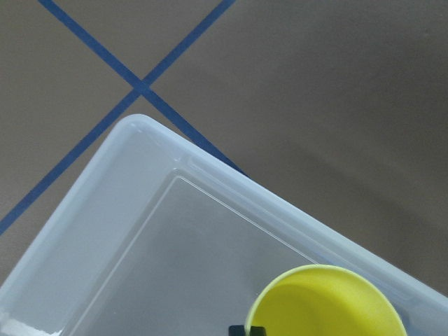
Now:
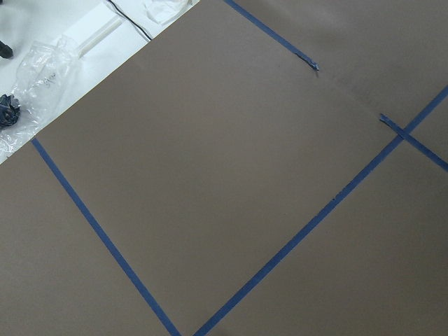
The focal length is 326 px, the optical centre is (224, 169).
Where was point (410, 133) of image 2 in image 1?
out of view
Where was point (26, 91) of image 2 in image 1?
out of view
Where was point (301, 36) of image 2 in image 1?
out of view
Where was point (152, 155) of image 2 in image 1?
out of view
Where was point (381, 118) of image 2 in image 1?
out of view
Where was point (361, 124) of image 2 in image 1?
out of view
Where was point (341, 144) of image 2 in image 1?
out of view
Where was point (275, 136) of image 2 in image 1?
out of view
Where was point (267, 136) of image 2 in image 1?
out of view
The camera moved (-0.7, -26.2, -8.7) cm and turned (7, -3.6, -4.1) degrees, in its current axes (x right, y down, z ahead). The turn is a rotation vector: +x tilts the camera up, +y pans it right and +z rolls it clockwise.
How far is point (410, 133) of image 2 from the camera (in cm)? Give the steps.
Same point in image 1: out of view, so can't triangulate
Depth by eye ≈ 44.8 cm
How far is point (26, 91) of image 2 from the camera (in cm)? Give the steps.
Same point in image 1: out of view, so can't triangulate
Depth by eye ≈ 65.3 cm
